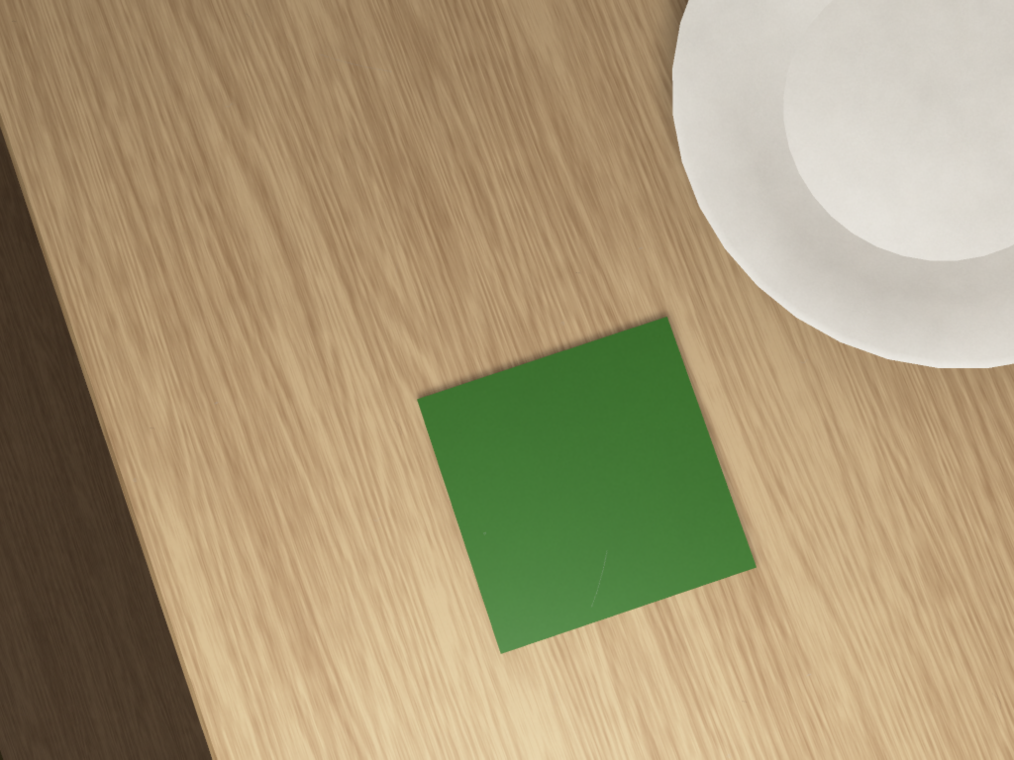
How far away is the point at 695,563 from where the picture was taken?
22.52 inches

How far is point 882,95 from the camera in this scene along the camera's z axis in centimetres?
59.6

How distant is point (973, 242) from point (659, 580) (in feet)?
0.55

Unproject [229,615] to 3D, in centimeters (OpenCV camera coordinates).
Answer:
(-9.7, 8.2, 57.3)

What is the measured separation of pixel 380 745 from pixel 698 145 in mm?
237

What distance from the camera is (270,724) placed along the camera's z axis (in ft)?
1.86

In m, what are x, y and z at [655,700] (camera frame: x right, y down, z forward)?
(0.051, 0.111, 0.567)

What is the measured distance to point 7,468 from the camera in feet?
4.05

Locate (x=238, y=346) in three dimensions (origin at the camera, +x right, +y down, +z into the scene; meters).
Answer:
(-0.097, -0.012, 0.587)

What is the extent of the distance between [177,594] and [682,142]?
0.24 m

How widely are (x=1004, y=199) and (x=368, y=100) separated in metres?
0.23

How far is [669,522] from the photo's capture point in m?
0.57

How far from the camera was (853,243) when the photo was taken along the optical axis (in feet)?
1.92

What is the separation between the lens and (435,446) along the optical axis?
1.899ft

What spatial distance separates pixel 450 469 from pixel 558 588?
5.7 cm

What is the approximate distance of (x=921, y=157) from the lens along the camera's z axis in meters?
0.59

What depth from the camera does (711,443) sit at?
57.8cm

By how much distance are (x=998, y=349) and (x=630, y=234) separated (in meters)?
0.14
